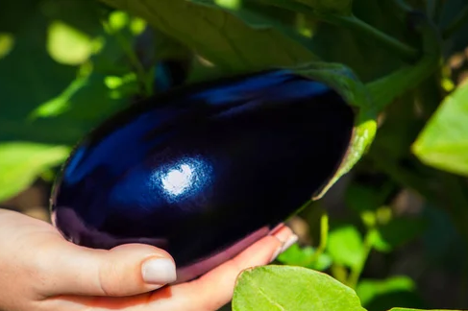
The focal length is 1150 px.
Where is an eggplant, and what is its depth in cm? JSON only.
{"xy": [204, 167], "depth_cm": 51.5}
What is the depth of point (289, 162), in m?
0.53
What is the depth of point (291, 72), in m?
0.55
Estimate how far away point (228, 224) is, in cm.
52.3
